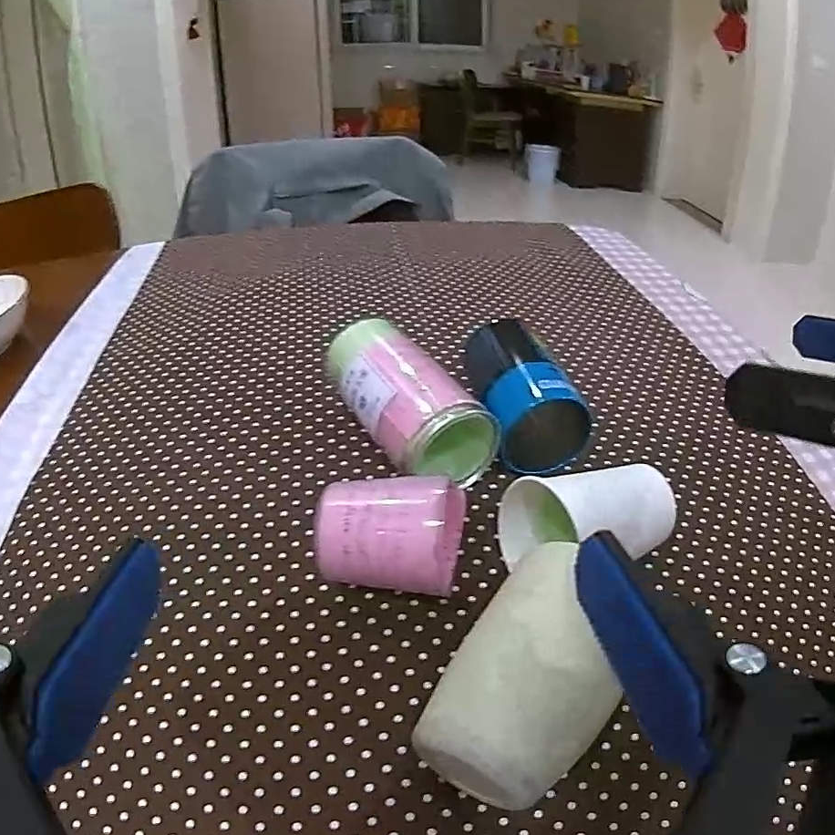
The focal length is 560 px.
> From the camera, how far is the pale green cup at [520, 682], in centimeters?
18.0 cm
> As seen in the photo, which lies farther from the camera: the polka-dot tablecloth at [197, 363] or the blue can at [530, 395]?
the polka-dot tablecloth
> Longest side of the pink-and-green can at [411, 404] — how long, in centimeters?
14.2 cm
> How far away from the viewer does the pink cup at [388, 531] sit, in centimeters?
26.9 cm
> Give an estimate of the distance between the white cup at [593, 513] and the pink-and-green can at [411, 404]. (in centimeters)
13.2 cm
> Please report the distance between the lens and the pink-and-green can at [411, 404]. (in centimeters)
34.3 cm
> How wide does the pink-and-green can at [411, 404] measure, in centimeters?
6.5 cm
